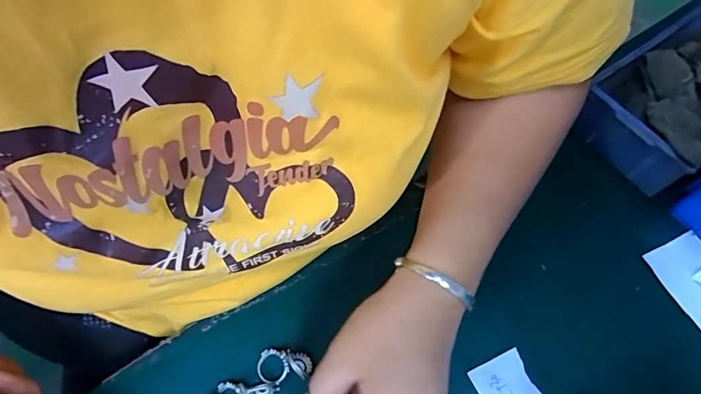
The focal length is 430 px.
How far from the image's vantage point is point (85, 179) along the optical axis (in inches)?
6.81

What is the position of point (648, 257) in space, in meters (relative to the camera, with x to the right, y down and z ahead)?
(0.220, 0.045, 0.323)

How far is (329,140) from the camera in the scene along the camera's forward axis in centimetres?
19.2

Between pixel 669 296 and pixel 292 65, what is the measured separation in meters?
0.316

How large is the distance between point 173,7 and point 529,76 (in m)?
0.183

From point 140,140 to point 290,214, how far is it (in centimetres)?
7.6

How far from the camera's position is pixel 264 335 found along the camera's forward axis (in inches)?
11.88

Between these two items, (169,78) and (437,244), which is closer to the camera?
(169,78)

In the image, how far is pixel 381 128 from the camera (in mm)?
198

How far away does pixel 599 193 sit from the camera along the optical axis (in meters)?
0.352

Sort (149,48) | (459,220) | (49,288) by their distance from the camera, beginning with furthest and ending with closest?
(459,220)
(49,288)
(149,48)

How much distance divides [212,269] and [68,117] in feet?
0.326

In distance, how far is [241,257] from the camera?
0.736 ft

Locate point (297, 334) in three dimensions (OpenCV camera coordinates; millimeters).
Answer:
(-39, 99, 302)

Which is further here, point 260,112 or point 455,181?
point 455,181

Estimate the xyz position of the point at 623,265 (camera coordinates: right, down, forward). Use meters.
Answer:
(0.203, 0.052, 0.325)

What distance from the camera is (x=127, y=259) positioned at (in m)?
0.204

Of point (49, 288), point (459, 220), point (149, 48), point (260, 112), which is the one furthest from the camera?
point (459, 220)

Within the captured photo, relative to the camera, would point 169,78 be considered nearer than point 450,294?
Yes

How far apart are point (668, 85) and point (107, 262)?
15.89 inches

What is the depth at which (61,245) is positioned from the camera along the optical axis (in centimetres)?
19.0

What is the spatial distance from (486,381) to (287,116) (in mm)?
225

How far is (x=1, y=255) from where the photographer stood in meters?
0.183
